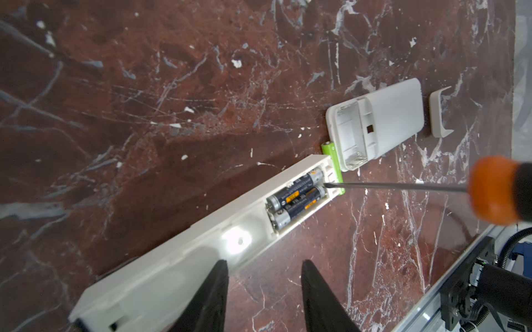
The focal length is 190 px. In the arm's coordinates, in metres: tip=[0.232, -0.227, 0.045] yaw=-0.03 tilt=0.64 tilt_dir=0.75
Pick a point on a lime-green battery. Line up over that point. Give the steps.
Lime-green battery: at (327, 147)
Spot straight below the gripper: (251, 259)
Error right in the picture ≈ 0.073 m
Error up in the picture ≈ 0.062 m
Picture right, in the arm's axes = (cos(yaw), sin(yaw)) = (cos(-0.03), sin(-0.03)) = (1.000, -0.030)
Picture up, in the arm's axes = (-sin(yaw), cos(yaw)) = (0.030, 1.000)
Move = error right · picture right + error up · picture up = 0.073 · (1.000, -0.030) + 0.062 · (0.030, 1.000) = (0.075, 0.060) m
Target = tip + move = (0.232, -0.227) + (0.075, 0.060) = (0.307, -0.167) m
Distance to move = √(0.075² + 0.060²) = 0.096 m
Lined up to begin with (within 0.02 m)? 0.096 ≥ 0.02, so no
